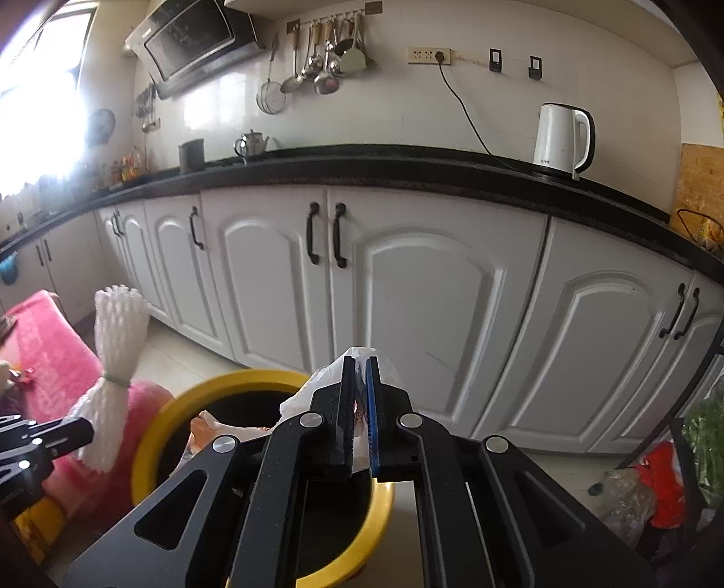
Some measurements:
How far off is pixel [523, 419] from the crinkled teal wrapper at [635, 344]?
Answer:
Not in the image.
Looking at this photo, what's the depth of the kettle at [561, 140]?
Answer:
20.5 in.
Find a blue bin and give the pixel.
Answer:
No blue bin visible.
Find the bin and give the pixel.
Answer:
[181, 403]
